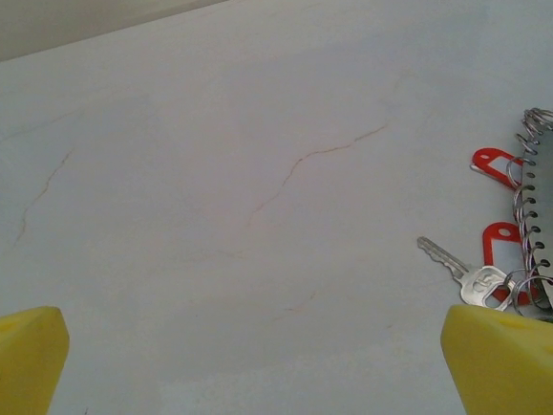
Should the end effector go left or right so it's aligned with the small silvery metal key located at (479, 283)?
right
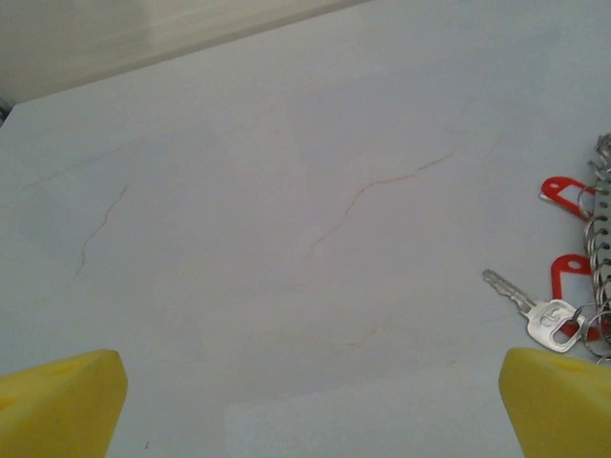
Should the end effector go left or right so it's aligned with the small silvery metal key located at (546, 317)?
right
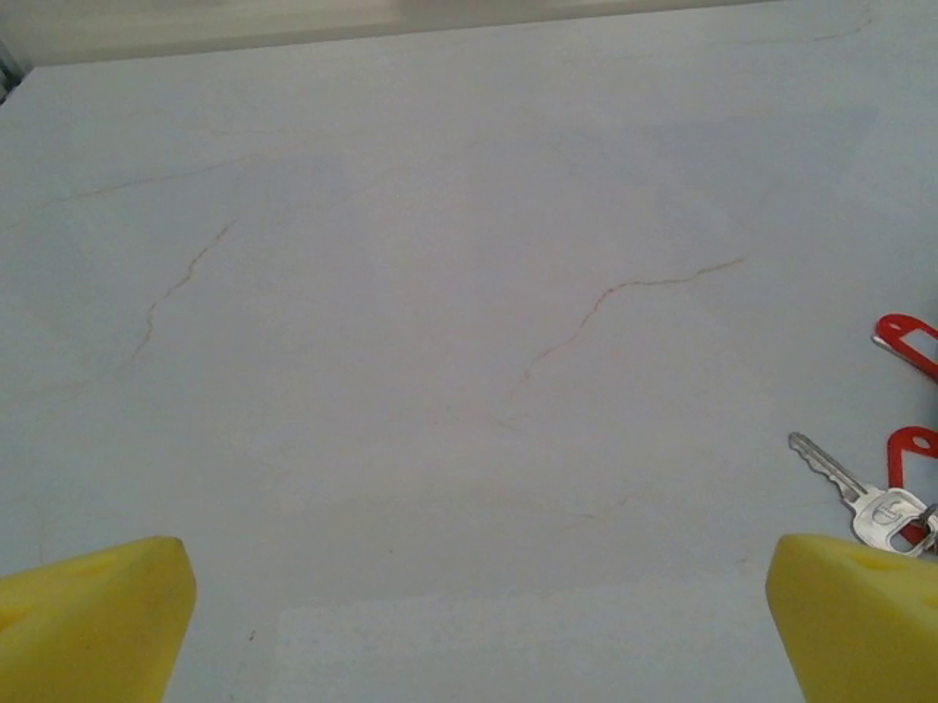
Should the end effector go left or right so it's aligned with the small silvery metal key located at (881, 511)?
right
